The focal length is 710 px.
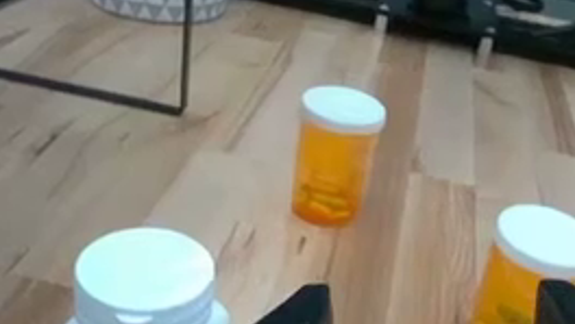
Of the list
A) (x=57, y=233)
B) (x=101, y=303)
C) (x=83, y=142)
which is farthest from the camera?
(x=83, y=142)

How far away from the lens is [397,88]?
58.1 centimetres

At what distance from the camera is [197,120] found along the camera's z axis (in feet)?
1.59

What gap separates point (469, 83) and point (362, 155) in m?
0.28

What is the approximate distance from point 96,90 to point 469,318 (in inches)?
11.74

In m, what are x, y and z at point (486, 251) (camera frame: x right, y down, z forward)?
(0.114, 0.051, 0.390)

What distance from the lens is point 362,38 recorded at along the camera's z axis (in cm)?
67.9

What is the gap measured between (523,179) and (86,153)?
0.928ft

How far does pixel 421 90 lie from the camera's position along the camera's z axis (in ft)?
1.91

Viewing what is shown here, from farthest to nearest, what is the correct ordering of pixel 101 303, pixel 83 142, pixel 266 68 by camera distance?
1. pixel 266 68
2. pixel 83 142
3. pixel 101 303

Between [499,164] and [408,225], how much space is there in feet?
0.39

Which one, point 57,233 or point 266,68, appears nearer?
point 57,233

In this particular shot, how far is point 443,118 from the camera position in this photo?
0.54 meters

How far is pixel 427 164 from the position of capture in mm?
471

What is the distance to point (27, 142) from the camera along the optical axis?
43.3 cm

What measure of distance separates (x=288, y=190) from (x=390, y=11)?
0.33m

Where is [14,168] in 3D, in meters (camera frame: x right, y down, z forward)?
(-0.148, 0.004, 0.406)

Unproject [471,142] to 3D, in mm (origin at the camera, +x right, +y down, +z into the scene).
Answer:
(137, -14, 512)

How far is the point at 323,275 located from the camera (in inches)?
13.94

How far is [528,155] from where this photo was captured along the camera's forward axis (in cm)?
50.3

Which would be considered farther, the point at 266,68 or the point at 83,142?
the point at 266,68

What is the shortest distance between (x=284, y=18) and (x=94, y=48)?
7.98 inches
